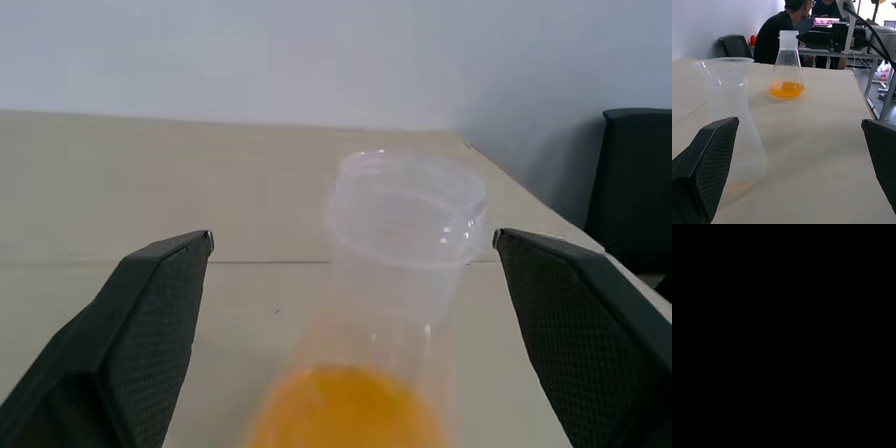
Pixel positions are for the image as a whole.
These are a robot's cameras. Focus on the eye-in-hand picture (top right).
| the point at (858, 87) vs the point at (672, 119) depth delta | 19 centimetres |
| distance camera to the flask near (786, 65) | 40 centimetres |
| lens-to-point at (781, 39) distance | 37 centimetres |
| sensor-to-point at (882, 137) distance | 8 centimetres |
